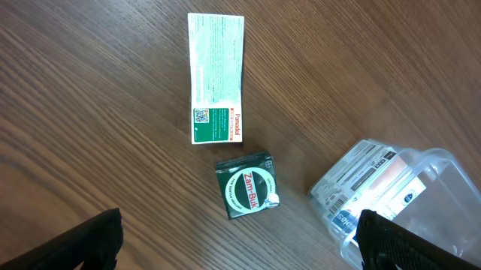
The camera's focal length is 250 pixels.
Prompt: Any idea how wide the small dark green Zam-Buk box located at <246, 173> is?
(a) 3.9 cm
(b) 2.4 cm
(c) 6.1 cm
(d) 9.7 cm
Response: (c) 6.1 cm

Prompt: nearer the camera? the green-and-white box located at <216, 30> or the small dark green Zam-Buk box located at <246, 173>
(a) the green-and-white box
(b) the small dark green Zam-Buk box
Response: (a) the green-and-white box

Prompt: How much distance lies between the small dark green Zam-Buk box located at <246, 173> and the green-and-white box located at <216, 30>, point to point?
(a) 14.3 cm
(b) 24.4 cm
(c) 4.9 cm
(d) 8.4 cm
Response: (a) 14.3 cm

